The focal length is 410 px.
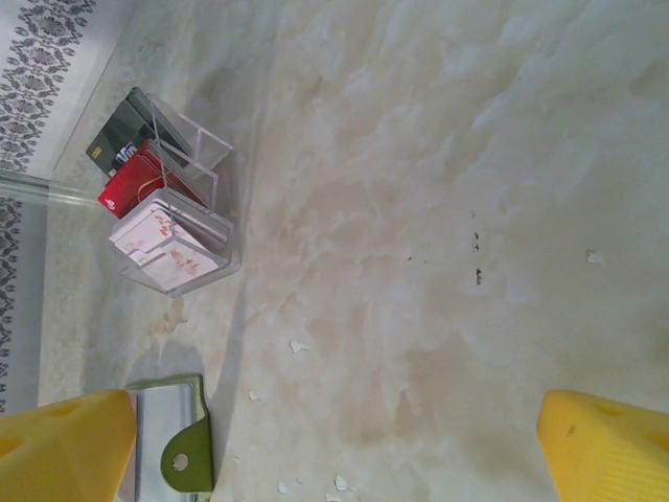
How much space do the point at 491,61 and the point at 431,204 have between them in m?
0.06

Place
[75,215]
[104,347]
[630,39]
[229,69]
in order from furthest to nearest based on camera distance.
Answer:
[75,215] > [104,347] > [229,69] > [630,39]

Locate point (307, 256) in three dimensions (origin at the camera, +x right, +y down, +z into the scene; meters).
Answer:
(-0.015, 0.001, 0.234)

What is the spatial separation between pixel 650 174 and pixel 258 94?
9.53 inches

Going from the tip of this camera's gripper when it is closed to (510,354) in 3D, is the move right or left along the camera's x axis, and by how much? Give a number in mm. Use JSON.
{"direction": "right", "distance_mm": 63}

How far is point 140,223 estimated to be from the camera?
28.3cm

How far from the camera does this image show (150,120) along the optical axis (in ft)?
0.89

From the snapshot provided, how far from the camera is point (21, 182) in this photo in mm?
813

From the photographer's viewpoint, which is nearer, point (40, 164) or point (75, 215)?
point (75, 215)

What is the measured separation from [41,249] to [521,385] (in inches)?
36.62

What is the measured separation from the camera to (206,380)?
0.30 meters

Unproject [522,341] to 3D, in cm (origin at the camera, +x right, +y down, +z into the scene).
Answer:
(6.7, 3.1, 14.6)

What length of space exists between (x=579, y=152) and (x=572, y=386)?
79 mm

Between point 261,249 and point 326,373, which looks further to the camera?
point 261,249

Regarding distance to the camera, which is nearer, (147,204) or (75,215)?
(147,204)

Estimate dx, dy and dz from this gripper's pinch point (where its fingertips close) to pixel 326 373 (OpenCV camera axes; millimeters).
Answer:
(-5, 26, 120)

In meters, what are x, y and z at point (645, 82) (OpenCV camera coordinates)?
(0.098, -0.055, 0.129)

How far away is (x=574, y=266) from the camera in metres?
0.14

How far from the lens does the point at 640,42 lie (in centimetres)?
13.1

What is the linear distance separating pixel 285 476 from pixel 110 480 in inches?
6.33

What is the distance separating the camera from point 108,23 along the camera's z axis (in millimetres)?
566

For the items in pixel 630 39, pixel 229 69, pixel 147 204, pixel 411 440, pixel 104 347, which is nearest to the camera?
pixel 630 39

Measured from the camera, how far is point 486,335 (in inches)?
6.13

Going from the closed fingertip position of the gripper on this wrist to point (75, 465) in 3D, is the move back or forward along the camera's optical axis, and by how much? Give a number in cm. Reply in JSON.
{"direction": "back", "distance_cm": 1.9}

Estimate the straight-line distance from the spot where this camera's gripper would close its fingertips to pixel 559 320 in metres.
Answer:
0.09

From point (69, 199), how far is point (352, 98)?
0.63m

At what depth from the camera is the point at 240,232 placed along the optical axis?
0.29m
